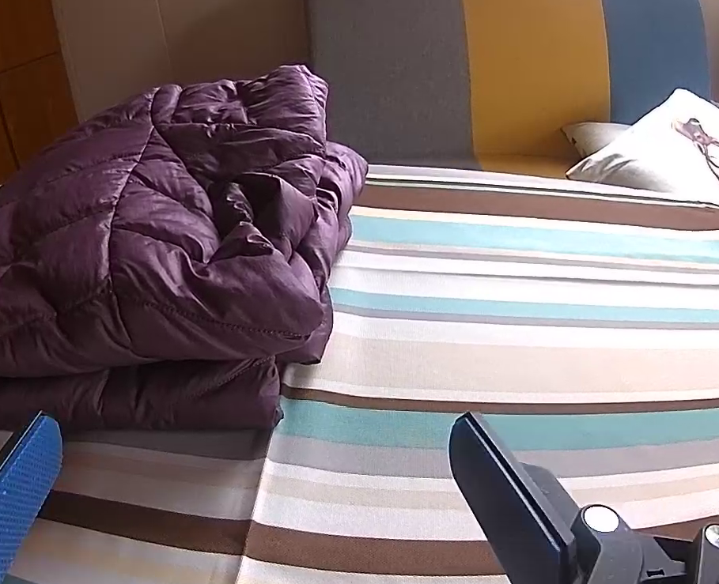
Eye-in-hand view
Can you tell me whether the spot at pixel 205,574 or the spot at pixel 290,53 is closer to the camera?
The spot at pixel 205,574
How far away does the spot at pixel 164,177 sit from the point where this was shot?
25.9 centimetres
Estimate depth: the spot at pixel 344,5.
101.3 centimetres
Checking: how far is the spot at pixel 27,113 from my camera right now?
126.0 centimetres
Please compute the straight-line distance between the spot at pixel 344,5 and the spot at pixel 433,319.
97.6 centimetres
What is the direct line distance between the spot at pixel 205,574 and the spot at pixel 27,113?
166.1 centimetres
